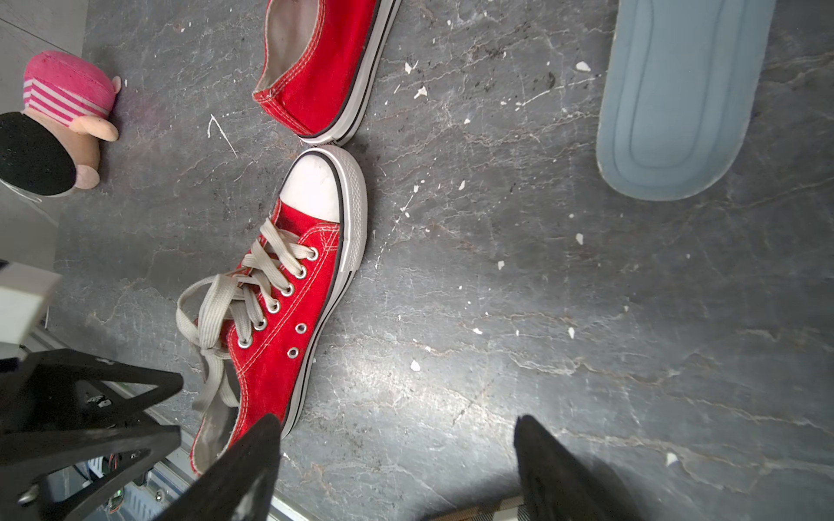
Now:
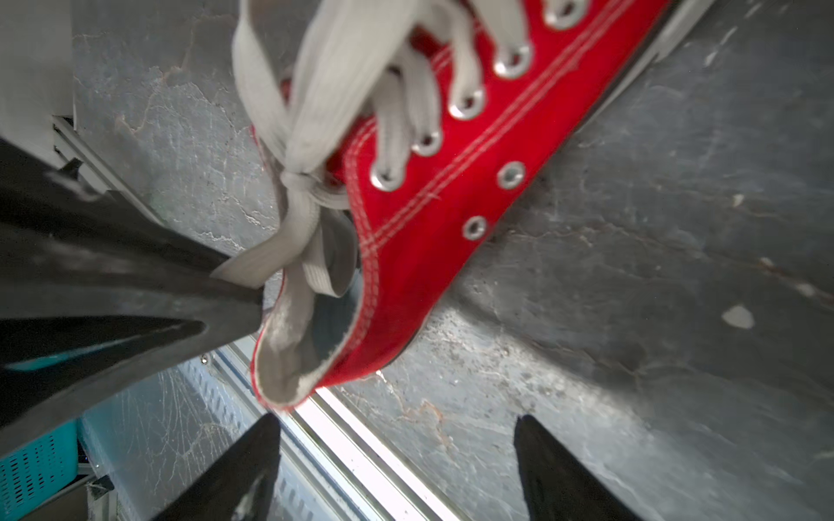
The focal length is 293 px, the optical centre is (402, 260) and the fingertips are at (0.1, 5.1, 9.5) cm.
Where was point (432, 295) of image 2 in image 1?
[282, 388]
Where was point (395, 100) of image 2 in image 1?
[242, 311]
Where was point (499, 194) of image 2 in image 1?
[299, 336]
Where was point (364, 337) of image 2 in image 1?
[245, 417]
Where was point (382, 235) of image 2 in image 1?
[246, 366]
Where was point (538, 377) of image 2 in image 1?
[359, 423]
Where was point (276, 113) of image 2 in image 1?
[193, 330]
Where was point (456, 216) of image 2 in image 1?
[281, 350]
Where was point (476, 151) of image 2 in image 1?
[282, 323]
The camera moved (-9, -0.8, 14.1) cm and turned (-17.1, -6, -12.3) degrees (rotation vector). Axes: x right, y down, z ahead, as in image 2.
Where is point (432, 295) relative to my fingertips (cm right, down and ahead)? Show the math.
Match in image 1: (282, 388)
Lens distortion: small
Without the rotation = (282, 388) rotated by (17.1, 6, 12.3) degrees = (310, 269)
Parallax in x = 310 - 432 = -122 px
Pixels from centre = 310 - 402 = -92 px
Depth = (focal length × move right - pixels from centre × move ahead) / parallax = (293 × (-9) - (-92) × 14.1) / (-122) = (-2637 - (-1297.2)) / (-122) = -1339.8 / (-122) = 11.0 cm
Right of the camera = (x - centre x) × depth / focal length = (432 - 402) × 11.0 / 293 = 1.1 cm
Down from the camera = (y - centre y) × depth / focal length = (295 - 260) × 11.0 / 293 = 1.3 cm
Offset = (right, down, depth) - fingertips = (1.1, 1.3, 11.0) - (0.1, 5.1, 9.5) = (1.0, -3.8, 1.5) cm
Would closing now pinch that exact spot? no
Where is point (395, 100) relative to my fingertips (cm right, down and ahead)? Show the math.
Match in image 1: (242, 311)
Lens distortion: small
Without the rotation = (242, 311) rotated by (17.1, 6, 12.3) degrees = (281, 192)
Parallax in x = 281 - 395 = -114 px
Pixels from centre = 281 - 402 = -121 px
Depth = (focal length × move right - pixels from centre × move ahead) / parallax = (293 × (-9) - (-121) × 14.1) / (-114) = (-2637 - (-1706.1)) / (-114) = -930.9 / (-114) = 8.2 cm
Right of the camera ≈ -0.2 cm
Down from the camera ≈ -4.2 cm
Offset = (right, down, depth) - fingertips = (-0.2, -4.2, 8.2) - (0.1, 5.1, 9.5) = (-0.3, -9.3, -1.3) cm
Would closing now pinch that exact spot? no
